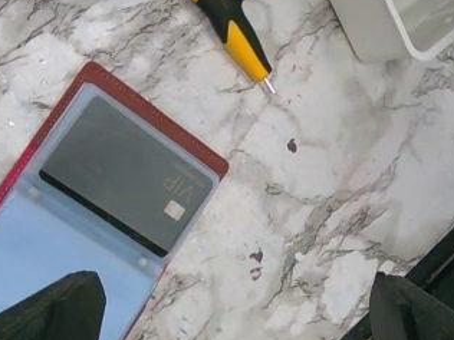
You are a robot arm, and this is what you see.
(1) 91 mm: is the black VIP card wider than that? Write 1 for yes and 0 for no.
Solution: 0
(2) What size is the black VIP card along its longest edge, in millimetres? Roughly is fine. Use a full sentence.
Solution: Judging from the image, the black VIP card is about 85 mm long.
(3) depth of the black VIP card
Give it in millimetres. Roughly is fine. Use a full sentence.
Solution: The camera is separated from the black VIP card by 311 mm.
